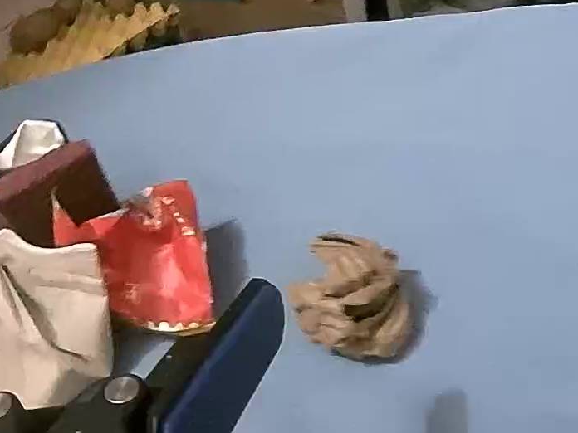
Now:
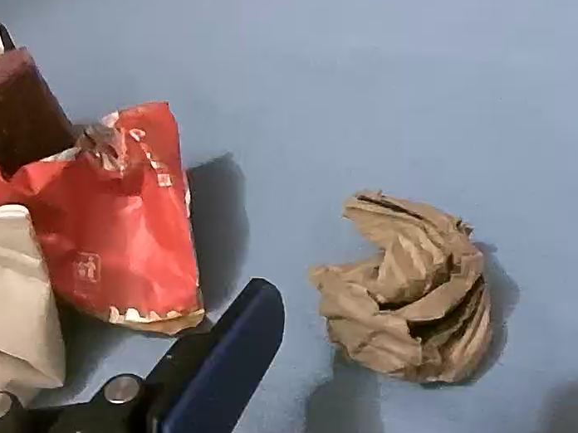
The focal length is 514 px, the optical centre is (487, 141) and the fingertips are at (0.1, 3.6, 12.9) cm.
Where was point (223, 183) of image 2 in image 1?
[229, 240]
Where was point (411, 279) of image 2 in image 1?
[346, 280]
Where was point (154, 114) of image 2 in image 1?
[178, 187]
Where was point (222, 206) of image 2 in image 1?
[228, 254]
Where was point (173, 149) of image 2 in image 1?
[192, 212]
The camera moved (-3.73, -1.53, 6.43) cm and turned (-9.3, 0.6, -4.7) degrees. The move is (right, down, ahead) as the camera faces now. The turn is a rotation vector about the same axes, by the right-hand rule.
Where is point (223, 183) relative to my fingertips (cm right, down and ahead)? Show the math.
Match in image 1: (229, 240)
Lens distortion: too large to triangulate
Depth ≈ 17.3 cm
Right of the camera ≈ -9.8 cm
Down from the camera ≈ 1.6 cm
From the fingertips = (right, down, depth) − fingertips = (-9.8, 1.6, 17.3) − (0.1, 3.6, 12.9) = (-9.9, -2.0, 4.4) cm
Would the fingertips close on that exact spot? no
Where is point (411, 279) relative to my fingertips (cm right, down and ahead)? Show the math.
Match in image 1: (346, 280)
Lens distortion: small
Corrected for the turn = (346, 280) rotated by (9.3, -0.6, 4.7) degrees = (337, 182)
Parallax in y = 182 − 279 = -97 px
Pixels from centre = 182 − 141 = 41 px
Depth = (focal length × move down − pixels from centre × move ahead) / parallax = (514 × (-1.53) − 41 × 6.43) / (-97) = (-786.42 − 263.63) / (-97) = -1050.05 / (-97) = 10.8 cm
Right of the camera = (x − centre x) × depth / focal length = (411 − 487) × 10.8 / 514 = -1.6 cm
Down from the camera = (y − centre y) × depth / focal length = (279 − 141) × 10.8 / 514 = 2.9 cm
From the fingertips = (right, down, depth) − fingertips = (-1.6, 2.9, 10.8) − (0.1, 3.6, 12.9) = (-1.7, -0.7, -2.1) cm
Would the fingertips close on that exact spot? maybe
